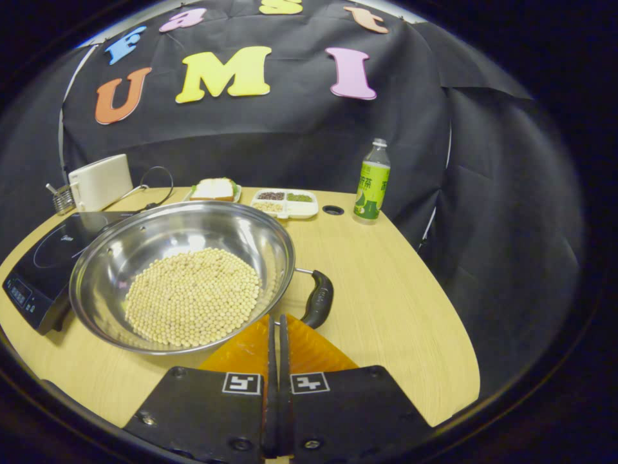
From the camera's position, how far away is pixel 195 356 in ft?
0.47

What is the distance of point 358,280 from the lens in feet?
0.96

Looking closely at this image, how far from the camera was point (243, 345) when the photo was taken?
0.09 meters

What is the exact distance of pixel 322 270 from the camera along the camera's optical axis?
12.05 inches

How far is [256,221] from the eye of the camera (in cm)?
28.9

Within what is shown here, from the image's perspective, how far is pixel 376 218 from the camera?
1.520 feet

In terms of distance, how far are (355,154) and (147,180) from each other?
831mm

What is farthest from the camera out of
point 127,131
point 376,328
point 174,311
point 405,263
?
point 127,131

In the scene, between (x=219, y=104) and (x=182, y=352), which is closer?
(x=182, y=352)

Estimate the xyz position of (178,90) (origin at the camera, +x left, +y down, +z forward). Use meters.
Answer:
(0.455, -0.628, 0.488)

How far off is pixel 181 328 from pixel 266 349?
0.14m

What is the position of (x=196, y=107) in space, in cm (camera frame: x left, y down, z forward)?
(38.8, -53.5, 54.9)

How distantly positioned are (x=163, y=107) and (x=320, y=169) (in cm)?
68.4

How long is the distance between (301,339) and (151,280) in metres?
0.23

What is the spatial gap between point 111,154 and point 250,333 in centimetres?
96.9

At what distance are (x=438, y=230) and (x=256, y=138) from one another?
0.85m

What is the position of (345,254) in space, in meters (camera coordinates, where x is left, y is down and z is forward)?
(-0.063, 0.043, 0.352)

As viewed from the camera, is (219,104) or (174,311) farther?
(219,104)

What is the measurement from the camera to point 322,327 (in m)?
0.21

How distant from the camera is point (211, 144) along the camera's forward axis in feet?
2.08

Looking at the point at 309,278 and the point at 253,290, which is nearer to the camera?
the point at 253,290

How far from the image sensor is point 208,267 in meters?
0.25

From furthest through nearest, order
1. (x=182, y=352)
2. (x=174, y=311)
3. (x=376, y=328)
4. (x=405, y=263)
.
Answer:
(x=405, y=263), (x=376, y=328), (x=174, y=311), (x=182, y=352)
